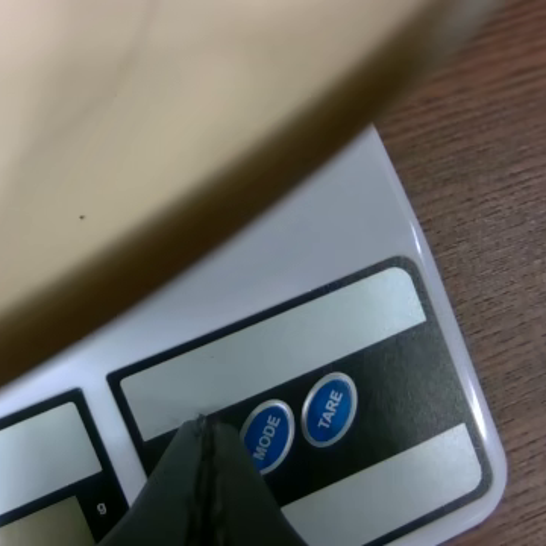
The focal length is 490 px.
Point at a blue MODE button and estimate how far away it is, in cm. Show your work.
Location: (269, 434)
Edge pixels: (258, 407), (284, 458)
Size in pixels = √((284 - 258)² + (458 - 407)²) = 57 px
Physical size ≈ 1.2 cm
Depth = focal length × physical size / size in pixels = 490 × 1.2 / 57 = 10.3 cm
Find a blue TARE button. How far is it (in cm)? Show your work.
Location: (329, 410)
Edge pixels: (329, 373), (329, 445)
Size in pixels = 445 - 373 = 72 px
Physical size ≈ 1.5 cm
Depth = focal length × physical size / size in pixels = 490 × 1.5 / 72 = 10.2 cm
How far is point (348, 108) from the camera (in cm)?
12.9
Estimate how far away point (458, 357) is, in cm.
10.6
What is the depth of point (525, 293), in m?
0.131
